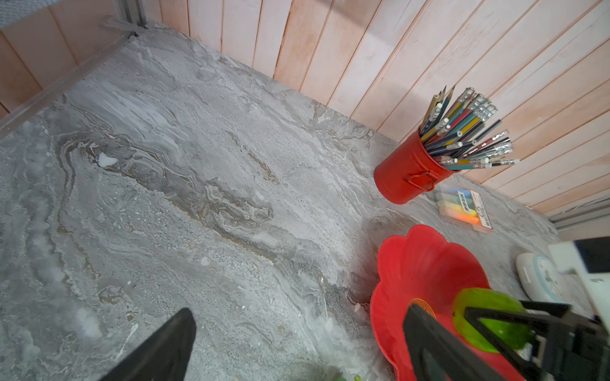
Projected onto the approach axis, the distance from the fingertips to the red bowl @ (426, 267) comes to 21.0 cm.
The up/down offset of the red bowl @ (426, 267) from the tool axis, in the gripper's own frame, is 17.7 cm down.
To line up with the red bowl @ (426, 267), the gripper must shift right.
